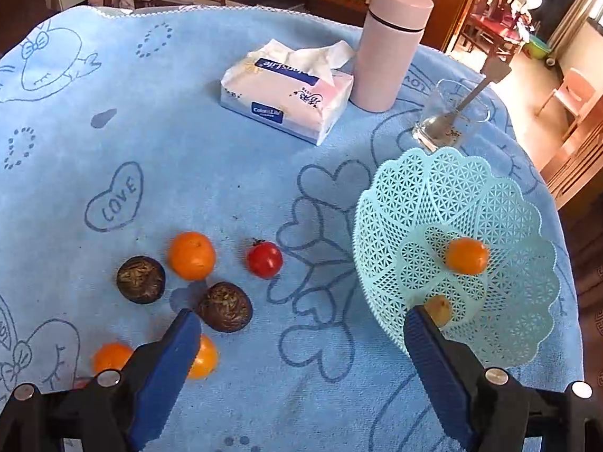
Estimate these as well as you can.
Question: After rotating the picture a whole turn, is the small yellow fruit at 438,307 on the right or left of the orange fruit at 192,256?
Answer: right

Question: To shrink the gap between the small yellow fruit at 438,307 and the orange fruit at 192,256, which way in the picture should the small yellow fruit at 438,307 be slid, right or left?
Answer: left

